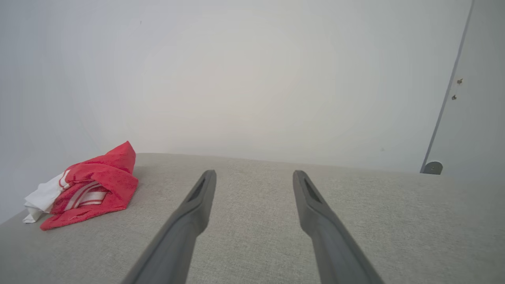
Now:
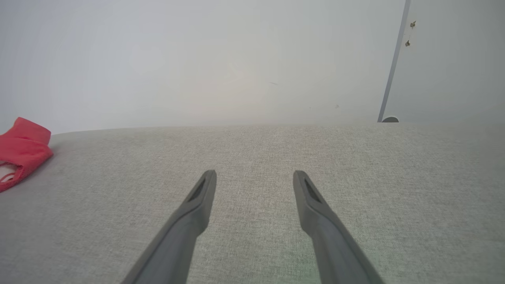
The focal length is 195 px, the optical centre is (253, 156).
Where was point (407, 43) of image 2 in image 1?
[453, 97]
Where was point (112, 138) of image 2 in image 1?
[192, 166]
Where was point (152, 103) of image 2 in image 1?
[213, 133]
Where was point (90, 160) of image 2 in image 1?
[182, 186]
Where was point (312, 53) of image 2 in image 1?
[362, 103]
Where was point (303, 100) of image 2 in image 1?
[349, 141]
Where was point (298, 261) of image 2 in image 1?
out of view
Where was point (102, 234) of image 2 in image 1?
[214, 250]
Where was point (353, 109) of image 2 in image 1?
[398, 153]
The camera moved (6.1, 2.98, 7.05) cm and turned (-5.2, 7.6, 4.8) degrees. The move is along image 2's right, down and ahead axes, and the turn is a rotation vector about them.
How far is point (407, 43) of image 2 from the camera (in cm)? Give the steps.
Match in image 1: (453, 97)
Lens distortion: too large to triangulate
Estimated depth: about 41.9 cm
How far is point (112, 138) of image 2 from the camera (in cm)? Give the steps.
Match in image 1: (192, 166)
Lens distortion: small
Corrected for the turn = (192, 166) rotated by (5.2, -7.6, -4.8) degrees = (163, 155)
Parallax in x = 163 - 112 = 51 px
Pixels from centre = 163 - 253 = -90 px
Depth = (focal length * move right - pixels from centre * move ahead) / parallax = (195 * 6.1 - (-90) * 7.05) / 51 = (1189.5 - (-634.5)) / 51 = 1824 / 51 = 35.8 cm
